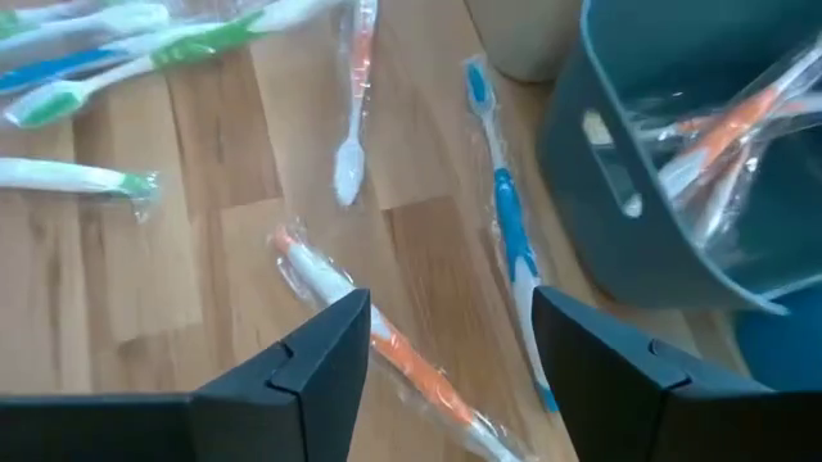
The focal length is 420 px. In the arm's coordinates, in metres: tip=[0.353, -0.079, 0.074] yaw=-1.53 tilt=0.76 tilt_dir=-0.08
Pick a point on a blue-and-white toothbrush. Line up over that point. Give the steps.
Blue-and-white toothbrush: pixel (520, 262)
Going straight down, the gripper lands at: (421, 345)
Gap right in the picture ≈ 0.047 m
Gap up in the picture ≈ 0.038 m
Picture right, in the arm's axes = (cos(yaw), sin(yaw)) = (cos(-1.53), sin(-1.53)) = (0.041, -0.999)
Picture up, in the arm's axes = (-sin(yaw), cos(yaw)) = (0.999, 0.041)
Move = gap right × picture right + gap up × picture up = 0.047 × (0.041, -0.999) + 0.038 × (0.999, 0.041) = (0.040, -0.045) m
Target = tip + move = (0.353, -0.079) + (0.040, -0.045) = (0.393, -0.124) m
Length of the move = √(0.040² + (-0.045)²) = 0.060 m
Lined up already (within 0.02 m)? 0.060 ≥ 0.02, so no
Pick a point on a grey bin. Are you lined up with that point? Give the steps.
Grey bin: pixel (691, 46)
Going straight down, the gripper lands at: (421, 345)
Gap right in the picture ≈ 0.144 m
Gap up in the picture ≈ 0.156 m
Picture right, in the arm's axes = (cos(yaw), sin(yaw)) = (cos(-1.53), sin(-1.53)) = (0.041, -0.999)
Picture up, in the arm's axes = (-sin(yaw), cos(yaw)) = (0.999, 0.041)
Move = gap right × picture right + gap up × picture up = 0.144 × (0.041, -0.999) + 0.156 × (0.999, 0.041) = (0.162, -0.137) m
Target = tip + move = (0.353, -0.079) + (0.162, -0.137) = (0.515, -0.216) m
Length of the move = √(0.162² + (-0.137)²) = 0.212 m
Lined up (within 0.02 m)? 0.212 ≥ 0.02, so no
